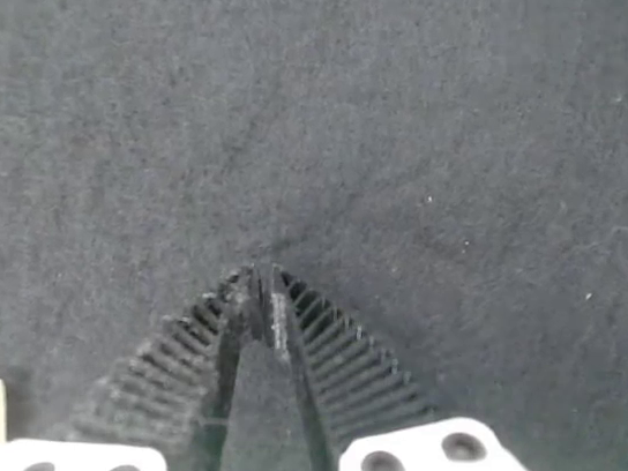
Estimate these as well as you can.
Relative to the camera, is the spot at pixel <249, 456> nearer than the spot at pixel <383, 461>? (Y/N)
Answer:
N
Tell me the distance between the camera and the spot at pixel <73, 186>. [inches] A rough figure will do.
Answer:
5
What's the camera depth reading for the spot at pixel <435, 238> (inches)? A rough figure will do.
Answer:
5
